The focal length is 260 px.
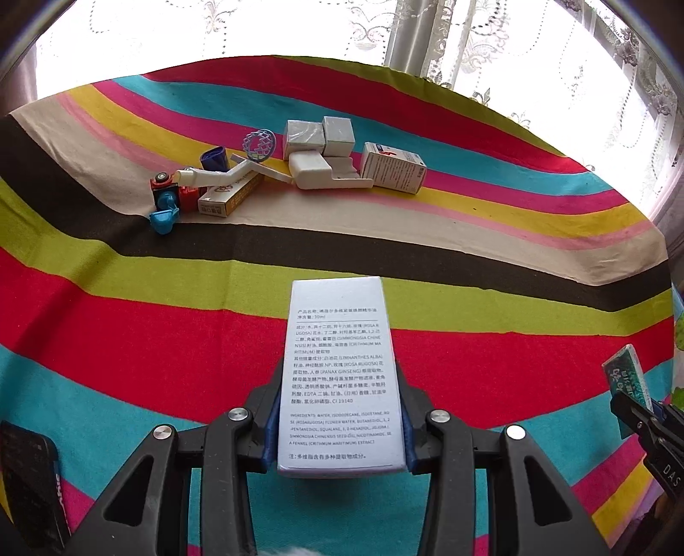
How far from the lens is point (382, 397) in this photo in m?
0.083

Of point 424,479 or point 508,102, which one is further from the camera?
point 508,102

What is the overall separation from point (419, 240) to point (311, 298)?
0.145 m

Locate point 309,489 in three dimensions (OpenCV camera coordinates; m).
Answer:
(-0.012, 0.086, 0.093)

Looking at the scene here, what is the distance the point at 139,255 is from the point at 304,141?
20.1cm

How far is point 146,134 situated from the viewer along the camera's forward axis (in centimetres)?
19.4

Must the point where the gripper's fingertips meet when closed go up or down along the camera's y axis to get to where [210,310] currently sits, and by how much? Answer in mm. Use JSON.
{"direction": "up", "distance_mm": 25}

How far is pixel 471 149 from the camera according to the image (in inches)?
13.16

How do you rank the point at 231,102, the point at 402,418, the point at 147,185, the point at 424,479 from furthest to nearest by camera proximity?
the point at 231,102 → the point at 147,185 → the point at 424,479 → the point at 402,418

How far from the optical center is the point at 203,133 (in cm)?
24.4

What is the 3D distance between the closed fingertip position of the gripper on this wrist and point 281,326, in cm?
3.9

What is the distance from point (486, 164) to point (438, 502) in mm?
442

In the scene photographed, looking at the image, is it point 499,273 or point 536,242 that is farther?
point 536,242

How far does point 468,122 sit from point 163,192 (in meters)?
0.436

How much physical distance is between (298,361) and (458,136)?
0.415 meters

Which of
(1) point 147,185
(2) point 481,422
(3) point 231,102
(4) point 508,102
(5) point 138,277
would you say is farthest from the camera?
(4) point 508,102

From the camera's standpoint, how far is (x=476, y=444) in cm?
6.5

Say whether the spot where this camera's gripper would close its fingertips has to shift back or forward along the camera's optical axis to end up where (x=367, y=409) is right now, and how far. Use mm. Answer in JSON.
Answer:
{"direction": "back", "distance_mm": 49}

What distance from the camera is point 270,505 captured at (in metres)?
0.085

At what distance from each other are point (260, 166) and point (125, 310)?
0.168 meters

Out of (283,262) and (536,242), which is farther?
(536,242)

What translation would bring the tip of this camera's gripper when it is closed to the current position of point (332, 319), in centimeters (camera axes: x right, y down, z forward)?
(-0.2, -2.5, -2.6)

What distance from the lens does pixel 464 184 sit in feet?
1.047

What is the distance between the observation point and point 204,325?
13.8 cm

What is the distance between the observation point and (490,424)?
12.1 centimetres

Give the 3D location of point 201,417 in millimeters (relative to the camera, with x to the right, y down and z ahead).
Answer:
(-65, 59, 105)

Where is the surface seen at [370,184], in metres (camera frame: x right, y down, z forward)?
(0.035, -0.116, 0.260)
